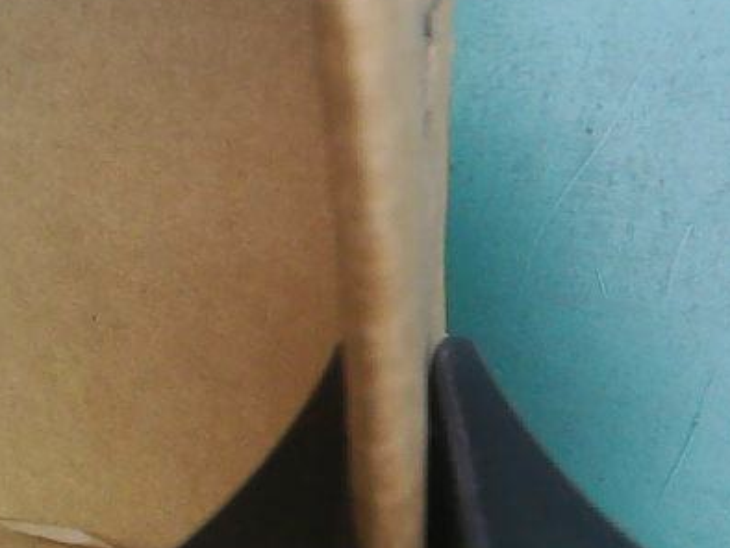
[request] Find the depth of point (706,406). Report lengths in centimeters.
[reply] 31.5 cm
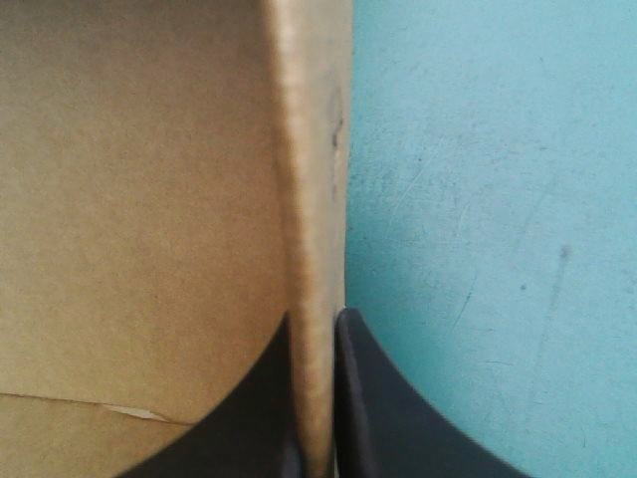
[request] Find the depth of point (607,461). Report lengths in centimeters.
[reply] 31.5 cm
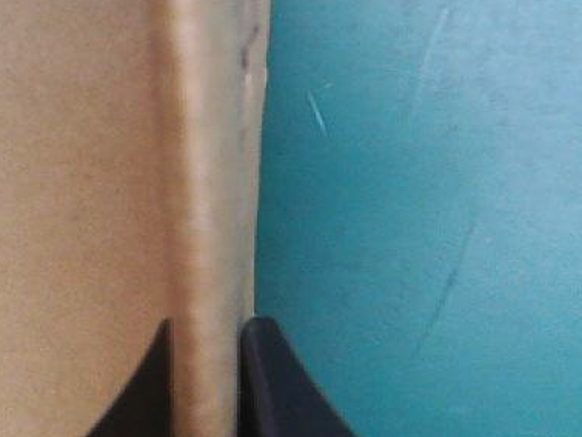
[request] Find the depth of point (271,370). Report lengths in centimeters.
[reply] 10.2 cm
